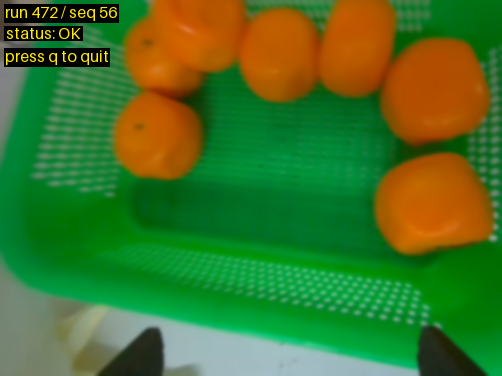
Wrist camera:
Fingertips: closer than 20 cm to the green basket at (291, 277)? yes
